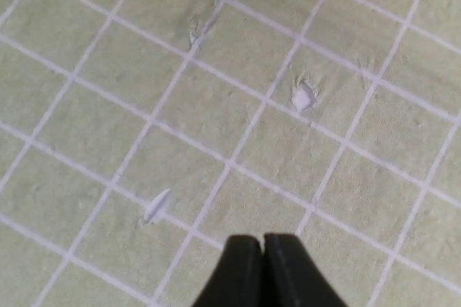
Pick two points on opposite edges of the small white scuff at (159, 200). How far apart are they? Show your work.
True size ~ 2.1 cm
Edge pixels: (146, 223), (168, 188)
Apparent size = sqrt((168 - 146)**2 + (223 - 188)**2) = 41 px
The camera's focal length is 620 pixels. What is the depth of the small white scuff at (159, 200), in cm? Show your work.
Depth = focal length * true size / apparent size = 620 * 2.1 / 41 = 31.8 cm
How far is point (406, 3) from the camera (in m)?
0.352
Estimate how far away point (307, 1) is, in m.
0.348
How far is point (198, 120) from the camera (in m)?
0.329
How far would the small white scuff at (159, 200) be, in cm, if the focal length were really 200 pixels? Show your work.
Depth = focal length * true size / apparent size = 200 * 2.1 / 41 = 10.2 cm
